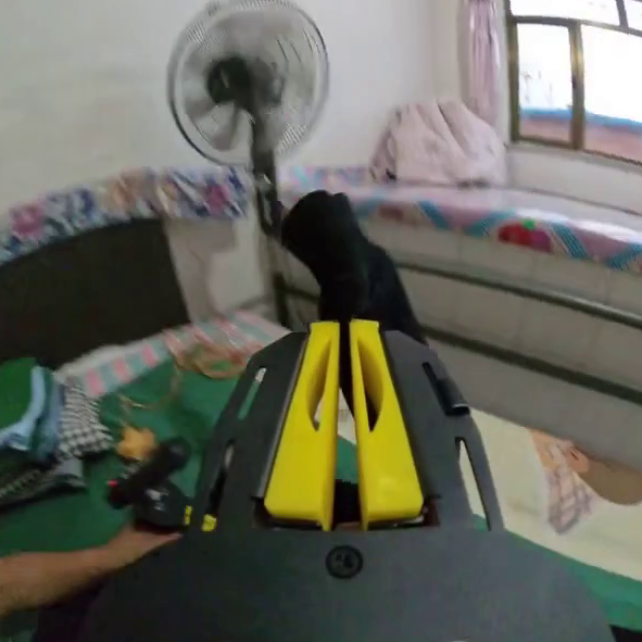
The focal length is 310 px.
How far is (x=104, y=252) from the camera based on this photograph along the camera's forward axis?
107.3cm

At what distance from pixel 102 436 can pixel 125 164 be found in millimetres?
1122

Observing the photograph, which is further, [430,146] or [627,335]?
[430,146]

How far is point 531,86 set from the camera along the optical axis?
2.057 m

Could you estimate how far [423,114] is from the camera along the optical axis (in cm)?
197.9

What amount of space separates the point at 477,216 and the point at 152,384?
127.2 centimetres

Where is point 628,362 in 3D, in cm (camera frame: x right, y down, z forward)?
(111.0, 14.3, 74.7)

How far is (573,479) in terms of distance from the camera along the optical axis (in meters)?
0.479

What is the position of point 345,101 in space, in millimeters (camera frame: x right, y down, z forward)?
(137, -1539, 1842)

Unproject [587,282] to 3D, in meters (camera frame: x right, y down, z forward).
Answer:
(0.896, -0.139, 0.787)

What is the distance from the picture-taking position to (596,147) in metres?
1.865

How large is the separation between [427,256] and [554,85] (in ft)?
9.244

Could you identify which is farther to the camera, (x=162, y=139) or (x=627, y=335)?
(x=162, y=139)

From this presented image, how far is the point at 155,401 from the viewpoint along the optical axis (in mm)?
877

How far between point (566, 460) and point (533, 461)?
3.56 inches

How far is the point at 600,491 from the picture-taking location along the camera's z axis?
1.403 feet

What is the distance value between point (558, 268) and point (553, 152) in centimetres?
233.6

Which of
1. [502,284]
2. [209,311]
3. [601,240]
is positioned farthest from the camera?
[209,311]

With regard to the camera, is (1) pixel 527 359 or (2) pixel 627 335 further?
(1) pixel 527 359

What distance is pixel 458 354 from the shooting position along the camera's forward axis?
1198 millimetres

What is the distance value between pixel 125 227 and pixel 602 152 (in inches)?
143.43

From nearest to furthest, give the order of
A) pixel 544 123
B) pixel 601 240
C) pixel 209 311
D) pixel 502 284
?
1. pixel 601 240
2. pixel 502 284
3. pixel 209 311
4. pixel 544 123

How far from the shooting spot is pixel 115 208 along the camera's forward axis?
41.34 inches
